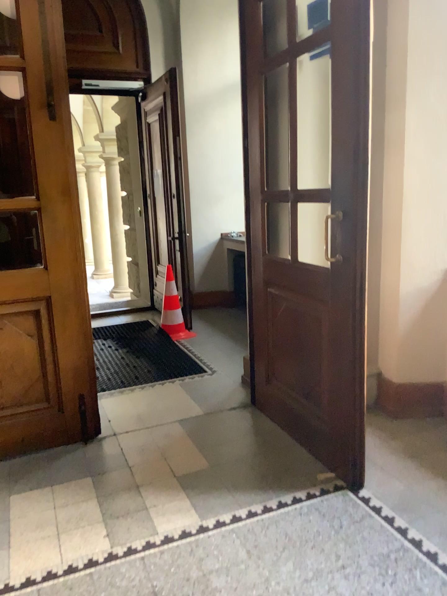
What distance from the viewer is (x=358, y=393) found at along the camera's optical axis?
2.37 meters

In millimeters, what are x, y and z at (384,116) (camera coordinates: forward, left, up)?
(2953, -967, 1047)

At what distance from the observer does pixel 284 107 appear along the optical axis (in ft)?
9.27

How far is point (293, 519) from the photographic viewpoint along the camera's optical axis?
7.22ft

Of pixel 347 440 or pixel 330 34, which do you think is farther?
pixel 347 440

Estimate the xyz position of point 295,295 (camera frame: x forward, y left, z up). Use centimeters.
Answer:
(276, -41, -2)

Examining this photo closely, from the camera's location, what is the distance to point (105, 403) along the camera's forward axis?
11.6ft

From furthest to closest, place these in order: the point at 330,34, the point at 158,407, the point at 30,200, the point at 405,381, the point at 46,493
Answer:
the point at 158,407, the point at 405,381, the point at 30,200, the point at 46,493, the point at 330,34

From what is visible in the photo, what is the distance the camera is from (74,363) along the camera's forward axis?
2.89 meters

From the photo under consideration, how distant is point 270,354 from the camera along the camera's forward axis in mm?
3137

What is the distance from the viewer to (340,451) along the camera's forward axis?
251 cm

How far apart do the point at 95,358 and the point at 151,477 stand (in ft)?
6.83

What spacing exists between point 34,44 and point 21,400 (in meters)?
1.91

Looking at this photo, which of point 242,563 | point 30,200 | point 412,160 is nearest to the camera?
point 242,563

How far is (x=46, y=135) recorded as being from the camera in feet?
8.54

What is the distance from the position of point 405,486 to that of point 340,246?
3.98 feet

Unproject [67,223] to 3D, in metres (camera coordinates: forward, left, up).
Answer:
(2.76, 0.87, 0.38)

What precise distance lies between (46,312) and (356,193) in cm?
177

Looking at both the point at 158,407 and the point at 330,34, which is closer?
the point at 330,34

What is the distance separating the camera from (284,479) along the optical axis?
2.49 meters

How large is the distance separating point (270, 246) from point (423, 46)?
55.3 inches

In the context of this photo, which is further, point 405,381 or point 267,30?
point 405,381

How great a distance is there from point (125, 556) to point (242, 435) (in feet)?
3.65
